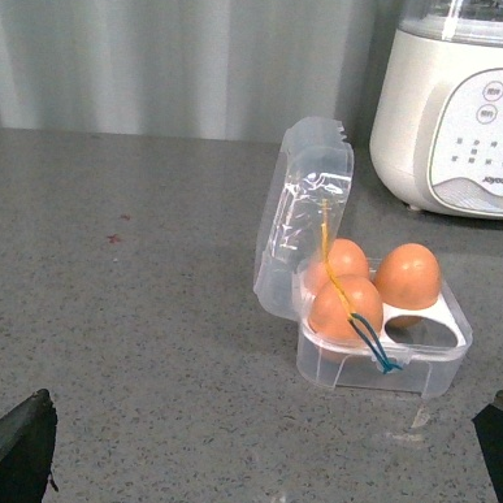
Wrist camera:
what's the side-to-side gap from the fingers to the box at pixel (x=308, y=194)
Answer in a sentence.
The lateral shift required before the jaws line up with the box is 3.5 cm right.
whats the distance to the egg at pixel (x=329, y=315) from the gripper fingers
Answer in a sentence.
Right now, the egg at pixel (x=329, y=315) is 20.1 cm from the gripper tips.
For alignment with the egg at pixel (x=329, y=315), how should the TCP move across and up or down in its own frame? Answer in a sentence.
The in-plane displacement from the gripper axis to the egg at pixel (x=329, y=315) amounts to 5.4 cm right and 8.6 cm down.
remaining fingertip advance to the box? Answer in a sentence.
The remaining forward travel before the fingers are even with the box is 17.1 cm.
